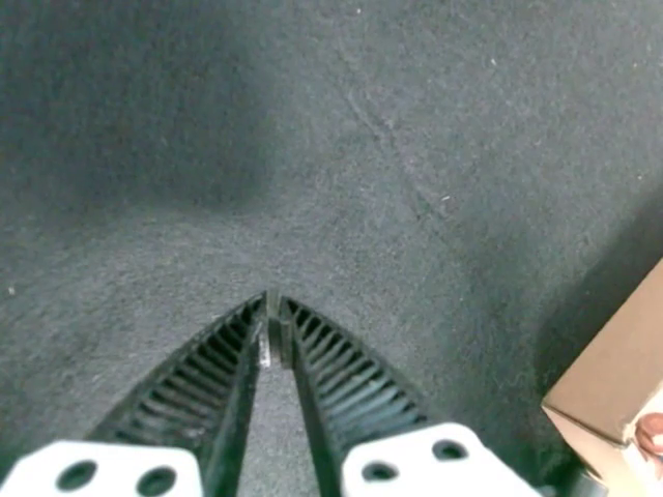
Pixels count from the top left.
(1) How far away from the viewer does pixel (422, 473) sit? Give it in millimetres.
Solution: approx. 74 mm
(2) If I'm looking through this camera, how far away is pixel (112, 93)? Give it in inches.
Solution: approx. 5.6 in
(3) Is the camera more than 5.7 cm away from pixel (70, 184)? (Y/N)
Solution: Y
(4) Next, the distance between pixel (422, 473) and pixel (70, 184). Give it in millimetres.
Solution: approx. 122 mm
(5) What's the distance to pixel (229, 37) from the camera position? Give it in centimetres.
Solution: approx. 15.2 cm
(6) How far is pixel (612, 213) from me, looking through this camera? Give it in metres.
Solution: approx. 0.203 m
